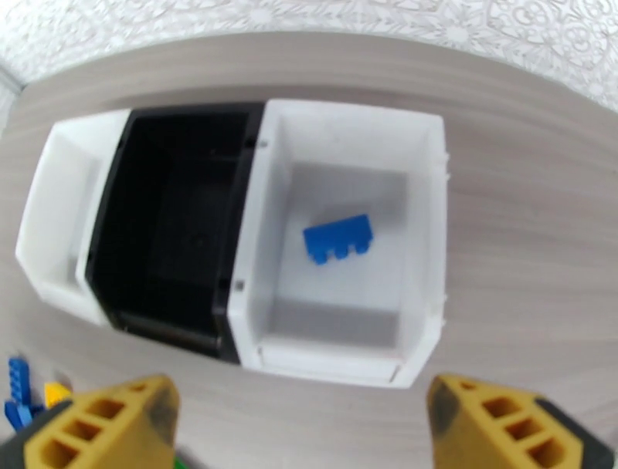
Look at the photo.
The estimated depth of the blue lego at (338, 239) from the camera is 22.4 cm.
The spot at pixel (83, 14) appears at a camera distance of 28.7 cm.
From the viewpoint of this photo, the spot at pixel (99, 404) is 6.5 cm away.
The z-distance from the camera to the spot at pixel (531, 270) is 23.5 cm.
The real-world distance between the blue lego at (338, 239) and the spot at pixel (99, 404) is approximately 18.3 cm.
Comparing the spot at pixel (482, 396) and the spot at pixel (352, 90), the smaller distance from the camera belongs to the spot at pixel (482, 396).
